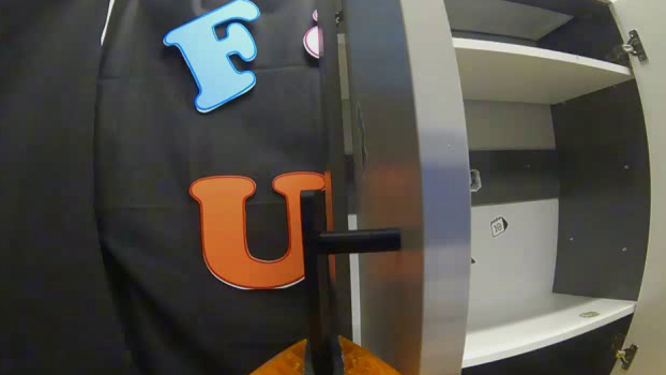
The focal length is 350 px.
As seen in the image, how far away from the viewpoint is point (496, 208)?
0.630 metres

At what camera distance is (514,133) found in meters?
0.627

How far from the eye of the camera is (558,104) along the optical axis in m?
0.600

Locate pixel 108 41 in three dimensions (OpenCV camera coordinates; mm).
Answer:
(-683, -509, 792)

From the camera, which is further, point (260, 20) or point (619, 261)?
point (260, 20)

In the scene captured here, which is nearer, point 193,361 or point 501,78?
point 501,78

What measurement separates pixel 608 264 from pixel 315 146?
72.5 centimetres

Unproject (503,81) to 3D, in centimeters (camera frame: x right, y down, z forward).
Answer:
(28.0, -19.8, 49.1)

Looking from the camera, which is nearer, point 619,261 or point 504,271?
point 619,261

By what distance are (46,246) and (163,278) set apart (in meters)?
0.338

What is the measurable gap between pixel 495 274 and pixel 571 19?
61.7 centimetres

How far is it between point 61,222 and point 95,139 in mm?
289

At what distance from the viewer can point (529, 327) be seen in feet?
1.468

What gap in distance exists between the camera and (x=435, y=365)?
98mm

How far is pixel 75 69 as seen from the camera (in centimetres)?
67.3

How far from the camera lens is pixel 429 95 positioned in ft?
0.322

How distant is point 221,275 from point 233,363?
1.028 ft

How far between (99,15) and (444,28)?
1103 mm

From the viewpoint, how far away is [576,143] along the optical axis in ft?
1.823

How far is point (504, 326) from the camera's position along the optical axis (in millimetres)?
489

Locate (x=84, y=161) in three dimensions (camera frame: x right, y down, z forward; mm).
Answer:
(-646, -80, 719)
